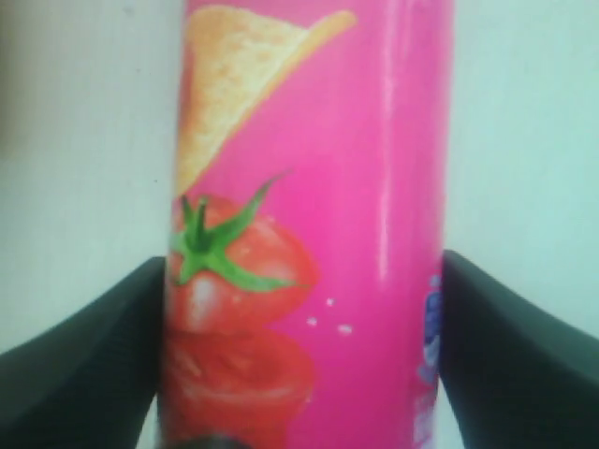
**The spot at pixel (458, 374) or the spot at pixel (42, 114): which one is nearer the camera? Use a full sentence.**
Comparing how far the spot at pixel (458, 374) and the spot at pixel (42, 114) are from the camera, the nearer is the spot at pixel (458, 374).

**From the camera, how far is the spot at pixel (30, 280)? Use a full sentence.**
The range from the camera to the spot at pixel (30, 280) is 19.2 centimetres.

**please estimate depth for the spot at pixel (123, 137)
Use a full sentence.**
The spot at pixel (123, 137) has a depth from the camera of 18.0 centimetres.

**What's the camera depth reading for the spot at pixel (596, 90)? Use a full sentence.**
The camera is separated from the spot at pixel (596, 90) by 19.5 centimetres.

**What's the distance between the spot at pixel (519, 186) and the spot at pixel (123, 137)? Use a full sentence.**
The 3D distance between the spot at pixel (519, 186) and the spot at pixel (123, 137) comes to 16.6 centimetres.

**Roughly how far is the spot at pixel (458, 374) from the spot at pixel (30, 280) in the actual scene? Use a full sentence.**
The distance of the spot at pixel (458, 374) from the spot at pixel (30, 280) is about 17.0 centimetres.

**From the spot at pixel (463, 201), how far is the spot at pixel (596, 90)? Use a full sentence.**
Measured point to point, the spot at pixel (463, 201) and the spot at pixel (596, 90) are 7.1 centimetres apart.

